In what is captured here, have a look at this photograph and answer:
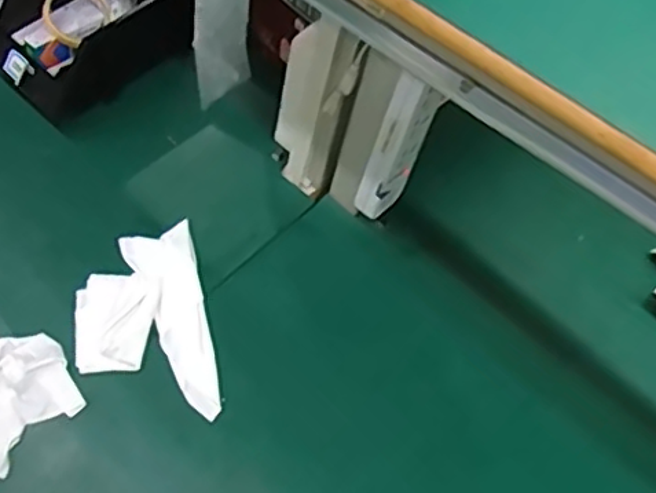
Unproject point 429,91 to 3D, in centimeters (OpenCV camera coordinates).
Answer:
(9.1, -14.3, 71.4)

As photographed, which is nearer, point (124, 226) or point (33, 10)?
point (124, 226)

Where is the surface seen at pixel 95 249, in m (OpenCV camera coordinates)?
(-0.261, 0.004, 0.838)

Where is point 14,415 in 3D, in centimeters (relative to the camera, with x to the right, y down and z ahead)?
(-30.8, 16.5, 73.2)

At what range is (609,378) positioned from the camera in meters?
0.892

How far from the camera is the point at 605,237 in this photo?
3.108 feet

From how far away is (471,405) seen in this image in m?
0.814

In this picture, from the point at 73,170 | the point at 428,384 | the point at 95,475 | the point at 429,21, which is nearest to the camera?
the point at 429,21

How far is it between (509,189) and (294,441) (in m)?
0.375

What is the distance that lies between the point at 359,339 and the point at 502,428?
162mm

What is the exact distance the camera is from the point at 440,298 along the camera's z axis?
2.858 ft

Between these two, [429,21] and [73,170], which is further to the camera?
[73,170]

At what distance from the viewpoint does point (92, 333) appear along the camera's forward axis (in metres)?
0.781

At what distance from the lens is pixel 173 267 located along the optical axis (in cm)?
84.5

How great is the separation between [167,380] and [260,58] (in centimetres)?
48.6

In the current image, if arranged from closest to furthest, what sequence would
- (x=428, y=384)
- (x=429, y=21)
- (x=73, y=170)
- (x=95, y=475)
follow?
(x=429, y=21)
(x=95, y=475)
(x=428, y=384)
(x=73, y=170)

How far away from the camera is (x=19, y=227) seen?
85.0 centimetres

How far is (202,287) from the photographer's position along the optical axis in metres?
0.844

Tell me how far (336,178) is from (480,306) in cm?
21.1

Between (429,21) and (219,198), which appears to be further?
(219,198)

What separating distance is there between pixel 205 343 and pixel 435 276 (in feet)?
0.875

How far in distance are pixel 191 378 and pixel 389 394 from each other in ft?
0.662

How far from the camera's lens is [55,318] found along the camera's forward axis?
30.99 inches
